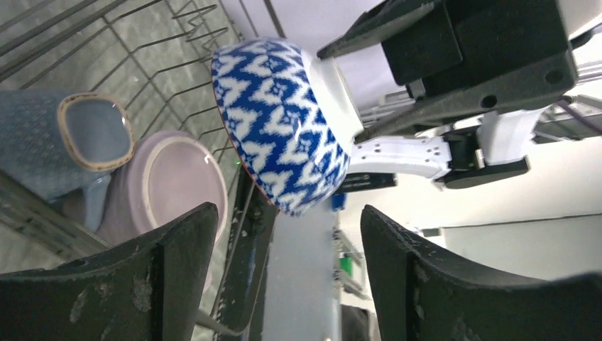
(1) Does the bowl located at <277, 121> fall at a range of less than 8.6in from the camera? Answer yes or no.
Solution: yes
(2) Does the blue-grey cup located at <84, 138> fall at a range of less than 2.8in from the camera? Answer yes or no.
Solution: no
(3) Does the mug located at <174, 186> fall at a range of less than 12in from the camera? Answer yes or no.
Solution: yes
(4) Does point <336, 220> fall at a range of less than 20in from the camera? Answer yes or no.
Solution: no
(5) Does point <199, 255> fall at a range of less than 2in from the camera? Answer yes or no.
Solution: no
(6) Does point <163, 150> fall at a range of less than 10in from the camera? Answer yes or no.
Solution: yes
(7) How far would I have to move to get from the mug located at <174, 186> to the bowl located at <277, 121> in a straight line (inches)?
Solution: 4.5in
(8) Need depth of point <130, 195> from the camera. (Unit: inches)
Solution: 7.5in
